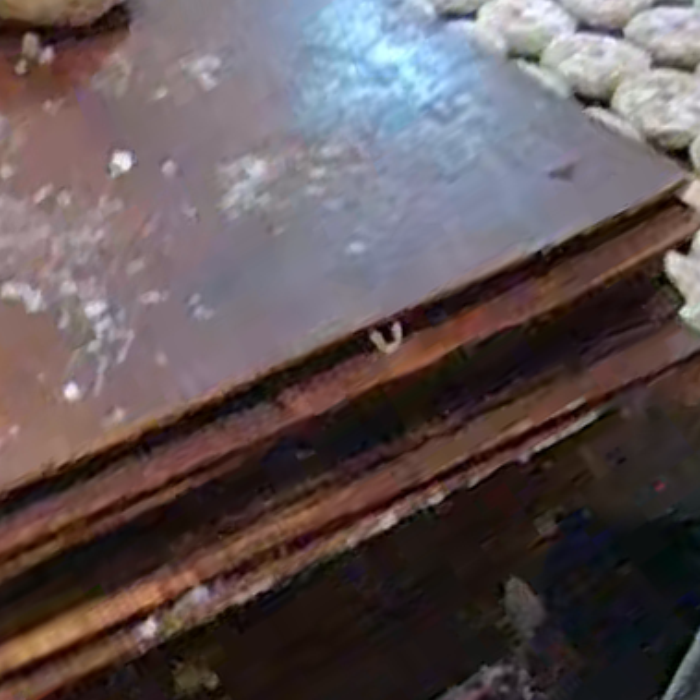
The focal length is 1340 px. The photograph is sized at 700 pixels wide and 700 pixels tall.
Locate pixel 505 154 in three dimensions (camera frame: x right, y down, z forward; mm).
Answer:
(62, -78, 541)

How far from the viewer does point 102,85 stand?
0.57 meters

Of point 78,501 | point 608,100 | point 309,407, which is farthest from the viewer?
point 608,100

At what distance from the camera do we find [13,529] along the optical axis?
394 mm

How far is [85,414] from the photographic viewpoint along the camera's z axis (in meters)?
0.42

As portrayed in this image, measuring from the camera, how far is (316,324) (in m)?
0.46

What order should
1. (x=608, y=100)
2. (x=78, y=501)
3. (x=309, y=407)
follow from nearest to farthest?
(x=78, y=501) → (x=309, y=407) → (x=608, y=100)

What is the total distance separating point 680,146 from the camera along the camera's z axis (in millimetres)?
1073

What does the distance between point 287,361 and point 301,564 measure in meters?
0.07

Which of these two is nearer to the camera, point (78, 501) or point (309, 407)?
point (78, 501)

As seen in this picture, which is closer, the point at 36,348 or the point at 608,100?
the point at 36,348

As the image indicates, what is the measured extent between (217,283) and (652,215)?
7.14 inches

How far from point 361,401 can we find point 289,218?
0.278 ft

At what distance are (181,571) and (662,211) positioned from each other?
0.24 meters

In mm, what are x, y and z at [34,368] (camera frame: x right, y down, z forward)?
(-103, 6, 431)

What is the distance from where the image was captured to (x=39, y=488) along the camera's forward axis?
40.0 cm

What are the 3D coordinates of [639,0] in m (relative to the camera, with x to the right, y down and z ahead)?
(0.277, -0.334, 1.309)

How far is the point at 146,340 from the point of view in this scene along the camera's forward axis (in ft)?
1.46

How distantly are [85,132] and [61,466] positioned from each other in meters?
0.19

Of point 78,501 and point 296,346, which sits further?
point 296,346

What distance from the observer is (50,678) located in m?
0.41

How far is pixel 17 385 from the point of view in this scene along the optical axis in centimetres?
42.5

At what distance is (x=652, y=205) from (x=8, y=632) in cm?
29.7
